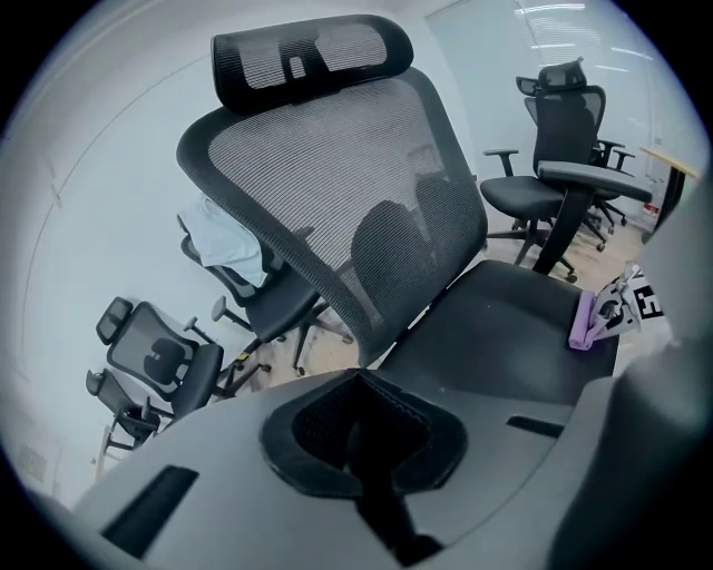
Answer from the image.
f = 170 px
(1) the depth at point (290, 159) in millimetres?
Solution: 192 mm
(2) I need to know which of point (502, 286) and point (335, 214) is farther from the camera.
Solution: point (502, 286)
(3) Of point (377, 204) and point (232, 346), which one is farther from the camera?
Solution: point (232, 346)
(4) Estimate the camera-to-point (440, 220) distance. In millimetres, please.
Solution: 304 mm
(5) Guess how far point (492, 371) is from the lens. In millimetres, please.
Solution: 254 mm
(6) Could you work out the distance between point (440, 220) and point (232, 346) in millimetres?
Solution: 1643 mm
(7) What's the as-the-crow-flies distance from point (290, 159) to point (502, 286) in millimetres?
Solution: 531 mm
